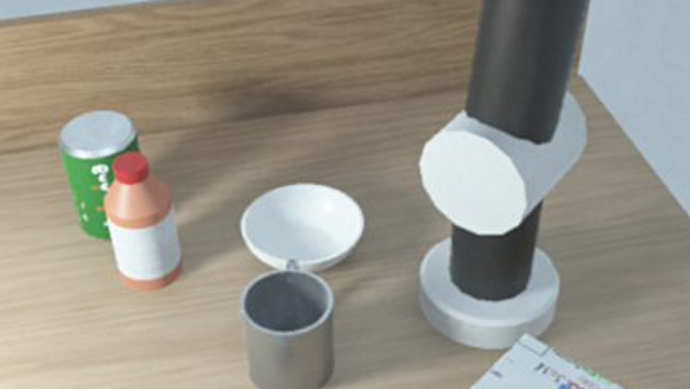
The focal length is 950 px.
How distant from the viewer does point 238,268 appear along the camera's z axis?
903mm

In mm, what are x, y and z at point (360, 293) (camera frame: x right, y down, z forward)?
(15, 92, 875)

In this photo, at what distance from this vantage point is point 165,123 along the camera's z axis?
1110 millimetres

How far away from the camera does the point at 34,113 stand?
106.4cm

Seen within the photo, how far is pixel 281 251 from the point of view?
915mm

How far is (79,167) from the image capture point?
2.877 feet

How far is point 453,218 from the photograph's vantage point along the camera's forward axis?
76.1 centimetres

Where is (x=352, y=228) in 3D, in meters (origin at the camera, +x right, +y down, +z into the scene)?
(0.007, 0.033, 0.917)

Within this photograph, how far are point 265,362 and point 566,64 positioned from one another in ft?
1.064

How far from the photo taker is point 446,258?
0.860m

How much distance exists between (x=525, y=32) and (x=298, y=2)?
44.8 centimetres

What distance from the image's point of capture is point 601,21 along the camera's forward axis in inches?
110.73

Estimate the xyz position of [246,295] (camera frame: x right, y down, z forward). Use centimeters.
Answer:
(-8.0, 8.2, 77.0)

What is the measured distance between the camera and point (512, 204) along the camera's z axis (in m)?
0.716
